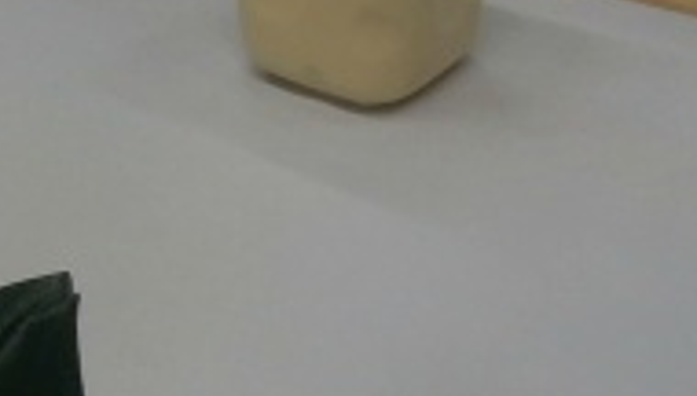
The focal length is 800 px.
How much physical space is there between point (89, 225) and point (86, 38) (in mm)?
150

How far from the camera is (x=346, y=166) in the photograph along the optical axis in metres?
0.290

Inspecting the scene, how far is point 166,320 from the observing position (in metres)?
0.224

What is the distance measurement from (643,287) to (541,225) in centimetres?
4.0

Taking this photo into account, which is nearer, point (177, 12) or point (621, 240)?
point (621, 240)

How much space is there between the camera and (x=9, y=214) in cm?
26.6

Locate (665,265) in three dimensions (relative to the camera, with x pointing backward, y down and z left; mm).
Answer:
(-244, 21, -97)

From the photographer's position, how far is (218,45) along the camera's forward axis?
37.3 cm

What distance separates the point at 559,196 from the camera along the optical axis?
10.81 inches

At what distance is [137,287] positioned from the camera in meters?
0.235

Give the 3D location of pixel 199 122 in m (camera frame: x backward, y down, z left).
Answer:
(-0.316, -0.029, 0.058)

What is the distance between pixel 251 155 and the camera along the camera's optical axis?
29.6 centimetres

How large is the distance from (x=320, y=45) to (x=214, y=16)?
0.112 metres

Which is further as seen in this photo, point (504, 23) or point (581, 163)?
point (504, 23)

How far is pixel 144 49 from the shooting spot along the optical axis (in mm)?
370

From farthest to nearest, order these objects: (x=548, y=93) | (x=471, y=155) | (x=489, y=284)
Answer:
1. (x=548, y=93)
2. (x=471, y=155)
3. (x=489, y=284)

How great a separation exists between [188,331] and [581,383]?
0.107m

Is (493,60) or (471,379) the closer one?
(471,379)

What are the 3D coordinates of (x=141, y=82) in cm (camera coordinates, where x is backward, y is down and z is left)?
(-34.3, -4.9, 8.8)

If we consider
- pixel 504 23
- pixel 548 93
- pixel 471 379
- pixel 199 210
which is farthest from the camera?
pixel 504 23

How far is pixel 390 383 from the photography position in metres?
0.205

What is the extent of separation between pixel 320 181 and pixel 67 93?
126 mm

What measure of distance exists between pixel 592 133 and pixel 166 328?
0.180 meters
